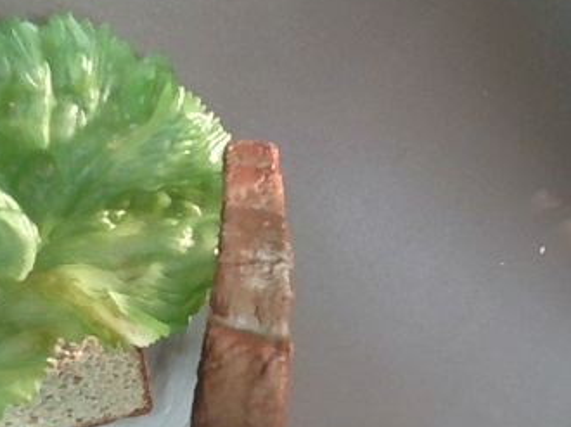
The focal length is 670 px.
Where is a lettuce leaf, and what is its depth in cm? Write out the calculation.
Location: (63, 191)
Edge pixels: (17, 402), (93, 24)
Span in the image = √((93 - 17)² + (402 - 24)²) = 386 px
Physical span ≈ 13.9 cm
Distance from the camera = focal length × physical span / span in the image = 670 × 13.9 / 386 = 24.1 cm
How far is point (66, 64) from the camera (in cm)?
22.4
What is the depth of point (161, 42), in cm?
27.0
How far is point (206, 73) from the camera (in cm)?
28.5
